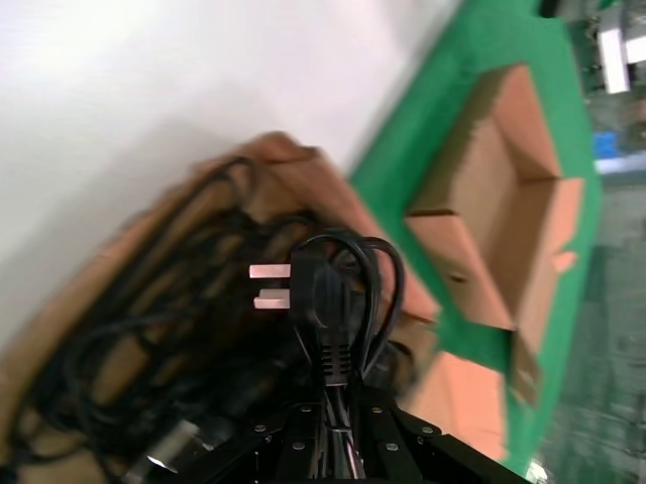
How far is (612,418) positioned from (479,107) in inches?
173.61

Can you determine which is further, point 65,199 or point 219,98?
point 219,98

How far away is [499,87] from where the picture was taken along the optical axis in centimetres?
41.9

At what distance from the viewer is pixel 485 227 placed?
1.618 feet

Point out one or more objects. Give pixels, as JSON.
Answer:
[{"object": "held cord", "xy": [333, 304]}]

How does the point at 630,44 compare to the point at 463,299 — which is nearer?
the point at 463,299

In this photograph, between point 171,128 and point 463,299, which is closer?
point 171,128

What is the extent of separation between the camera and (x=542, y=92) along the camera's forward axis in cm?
63.0

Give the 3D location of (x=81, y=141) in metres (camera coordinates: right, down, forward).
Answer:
(-0.123, -0.052, 0.198)

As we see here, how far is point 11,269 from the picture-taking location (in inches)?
7.00

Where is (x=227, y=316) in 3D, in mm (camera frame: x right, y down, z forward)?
(-58, 43, 237)

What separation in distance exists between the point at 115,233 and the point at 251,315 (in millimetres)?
91

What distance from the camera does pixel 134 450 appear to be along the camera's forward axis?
0.19 m

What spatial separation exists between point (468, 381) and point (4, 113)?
38.6 centimetres

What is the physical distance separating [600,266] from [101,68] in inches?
164.90

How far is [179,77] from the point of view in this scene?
0.23 m

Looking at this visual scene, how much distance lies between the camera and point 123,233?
198 millimetres

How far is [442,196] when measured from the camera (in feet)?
1.14
